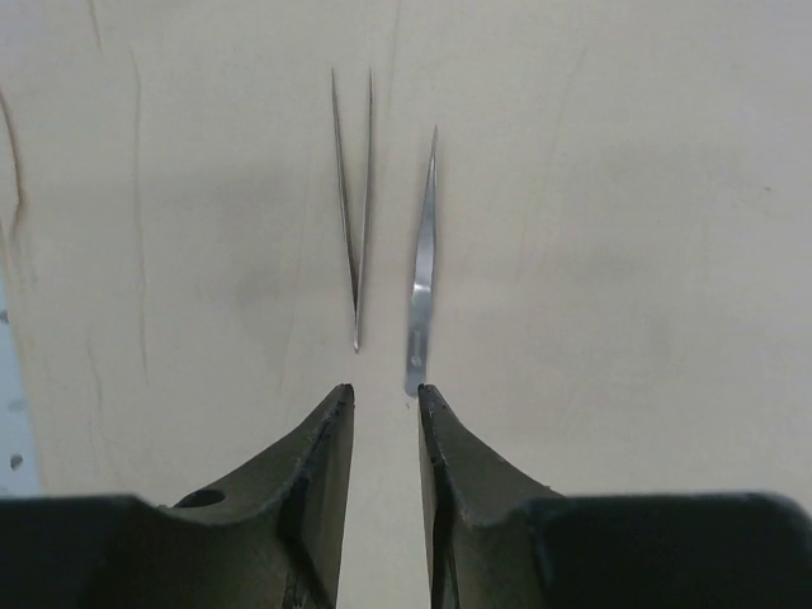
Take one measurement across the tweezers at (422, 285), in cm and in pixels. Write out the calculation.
Actual span ≈ 13.4 cm
Edge pixels: (414, 396), (434, 129)
Apparent span = √((434 − 414)² + (396 − 129)²) = 268 px
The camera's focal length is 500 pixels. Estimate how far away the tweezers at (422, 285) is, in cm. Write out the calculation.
Distance from the camera = focal length × actual span ÷ apparent span = 500 × 13.4 ÷ 268 = 25.0 cm
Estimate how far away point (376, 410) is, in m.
0.264
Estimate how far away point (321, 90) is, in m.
0.231
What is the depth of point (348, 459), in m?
0.137
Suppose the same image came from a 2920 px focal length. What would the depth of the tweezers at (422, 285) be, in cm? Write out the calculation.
Distance from the camera = focal length × actual span ÷ apparent span = 2920 × 13.4 ÷ 268 = 146.0 cm
